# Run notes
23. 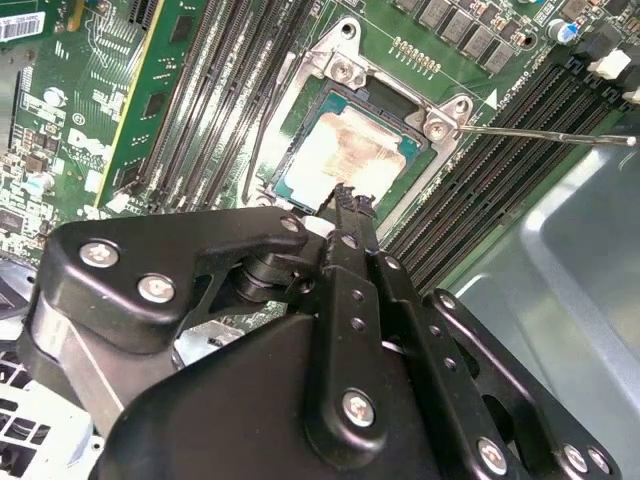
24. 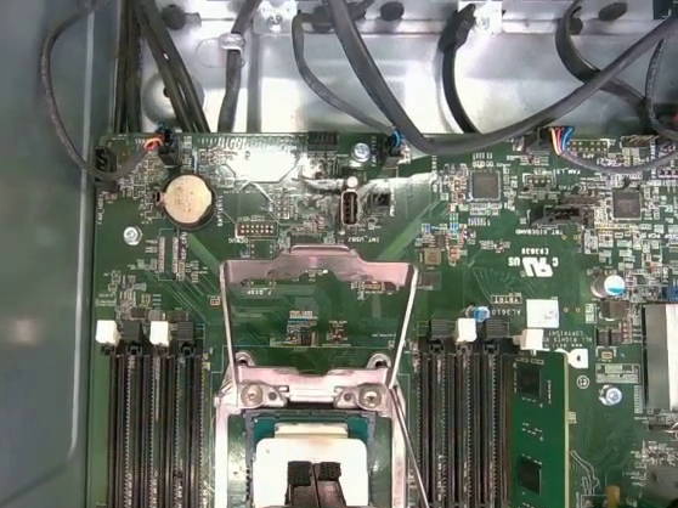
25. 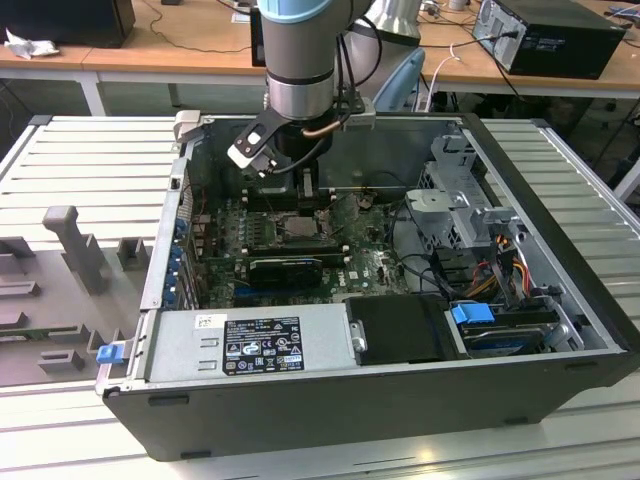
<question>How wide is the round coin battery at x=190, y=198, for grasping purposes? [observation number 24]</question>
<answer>2.4 cm</answer>
